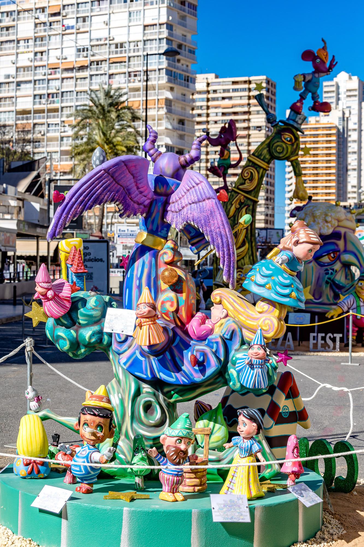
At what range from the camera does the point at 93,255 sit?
50.5 feet

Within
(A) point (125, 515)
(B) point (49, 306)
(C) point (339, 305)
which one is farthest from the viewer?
(C) point (339, 305)

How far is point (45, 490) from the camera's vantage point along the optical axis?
4.35 m

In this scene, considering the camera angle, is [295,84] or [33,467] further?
[295,84]

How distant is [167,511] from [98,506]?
471 mm

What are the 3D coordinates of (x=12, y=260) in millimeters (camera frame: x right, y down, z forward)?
(-10242, -802, 37594)

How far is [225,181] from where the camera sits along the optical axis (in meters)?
17.2

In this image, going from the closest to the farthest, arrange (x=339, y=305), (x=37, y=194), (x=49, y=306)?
(x=49, y=306) → (x=339, y=305) → (x=37, y=194)

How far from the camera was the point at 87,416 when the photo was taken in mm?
4445

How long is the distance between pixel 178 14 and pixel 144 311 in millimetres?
71294

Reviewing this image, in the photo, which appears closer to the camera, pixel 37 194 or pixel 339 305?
pixel 339 305

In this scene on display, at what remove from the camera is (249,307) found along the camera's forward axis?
504 cm

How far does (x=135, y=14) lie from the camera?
69.8m

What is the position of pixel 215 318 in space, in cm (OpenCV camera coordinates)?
(27, 37, 510)

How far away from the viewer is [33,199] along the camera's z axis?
1475 inches

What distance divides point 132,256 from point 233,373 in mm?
1348

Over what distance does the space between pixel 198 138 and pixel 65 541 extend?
133 inches

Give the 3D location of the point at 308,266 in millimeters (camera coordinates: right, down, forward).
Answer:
(2956, -162, 14445)

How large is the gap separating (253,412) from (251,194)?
11.4m

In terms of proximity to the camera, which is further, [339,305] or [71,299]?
[339,305]

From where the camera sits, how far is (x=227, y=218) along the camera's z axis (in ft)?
15.0

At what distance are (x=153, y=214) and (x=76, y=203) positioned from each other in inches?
28.6

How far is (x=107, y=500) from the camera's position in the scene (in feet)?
14.0
